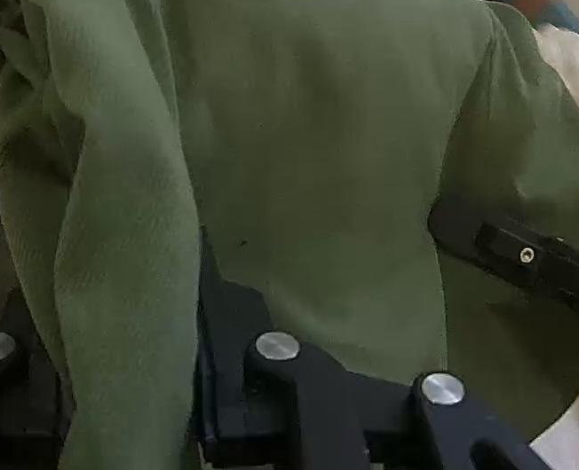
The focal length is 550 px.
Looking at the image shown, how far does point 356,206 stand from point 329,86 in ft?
0.13

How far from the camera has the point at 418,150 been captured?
0.664 ft

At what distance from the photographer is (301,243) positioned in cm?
16.6

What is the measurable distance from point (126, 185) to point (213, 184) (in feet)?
0.23

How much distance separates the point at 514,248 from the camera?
0.603 ft

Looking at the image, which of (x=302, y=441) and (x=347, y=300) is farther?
(x=347, y=300)

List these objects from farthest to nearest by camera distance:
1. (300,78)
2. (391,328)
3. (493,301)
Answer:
(493,301)
(391,328)
(300,78)

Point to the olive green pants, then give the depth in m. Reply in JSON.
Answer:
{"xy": [272, 85], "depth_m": 0.154}

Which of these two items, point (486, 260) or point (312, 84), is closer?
point (312, 84)

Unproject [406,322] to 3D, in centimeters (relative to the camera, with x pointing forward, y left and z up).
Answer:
(18.7, -4.1, -3.1)

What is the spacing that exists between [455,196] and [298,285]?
0.08 m

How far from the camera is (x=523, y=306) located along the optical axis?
209 millimetres

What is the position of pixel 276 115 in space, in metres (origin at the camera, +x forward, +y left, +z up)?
(0.156, 0.003, 0.034)

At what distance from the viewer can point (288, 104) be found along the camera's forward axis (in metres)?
0.16

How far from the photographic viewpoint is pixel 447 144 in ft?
0.70

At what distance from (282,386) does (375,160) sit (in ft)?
0.40

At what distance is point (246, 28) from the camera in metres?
0.15

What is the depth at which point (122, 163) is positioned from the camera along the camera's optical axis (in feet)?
0.25
